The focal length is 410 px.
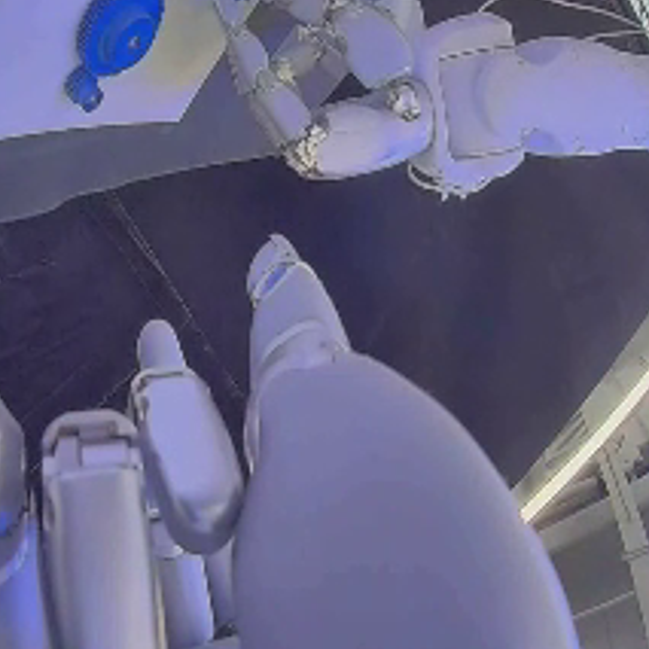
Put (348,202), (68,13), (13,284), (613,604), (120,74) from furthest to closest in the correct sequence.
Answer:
(613,604) > (348,202) > (13,284) > (120,74) > (68,13)

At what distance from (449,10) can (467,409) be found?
73.0 centimetres

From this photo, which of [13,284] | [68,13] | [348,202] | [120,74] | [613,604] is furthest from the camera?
[613,604]

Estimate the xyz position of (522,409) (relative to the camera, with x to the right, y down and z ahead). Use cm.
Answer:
(52.4, 16.8, 100.9)

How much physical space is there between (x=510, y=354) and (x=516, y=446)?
0.23 meters

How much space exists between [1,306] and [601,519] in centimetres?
316.5

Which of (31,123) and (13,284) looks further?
(13,284)

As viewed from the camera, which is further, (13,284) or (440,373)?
(440,373)

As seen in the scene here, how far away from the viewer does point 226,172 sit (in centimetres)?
84.4

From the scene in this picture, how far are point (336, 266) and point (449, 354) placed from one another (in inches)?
12.64

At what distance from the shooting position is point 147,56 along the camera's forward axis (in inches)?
11.05

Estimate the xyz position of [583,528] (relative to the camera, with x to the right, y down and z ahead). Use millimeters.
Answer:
(1796, 1051, 2360)

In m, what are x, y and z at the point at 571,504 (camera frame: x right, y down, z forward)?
(1.812, 0.983, 2.570)

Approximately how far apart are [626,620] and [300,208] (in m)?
2.56

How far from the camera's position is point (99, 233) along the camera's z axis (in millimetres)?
811

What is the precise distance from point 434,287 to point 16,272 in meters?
0.87

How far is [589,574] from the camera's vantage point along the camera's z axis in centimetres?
213.2

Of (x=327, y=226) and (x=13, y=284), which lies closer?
(x=13, y=284)

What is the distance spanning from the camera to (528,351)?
96.2 centimetres

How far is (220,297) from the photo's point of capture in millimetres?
930

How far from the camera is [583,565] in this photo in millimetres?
2208

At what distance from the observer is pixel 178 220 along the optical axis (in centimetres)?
87.8

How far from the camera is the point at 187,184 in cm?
85.4
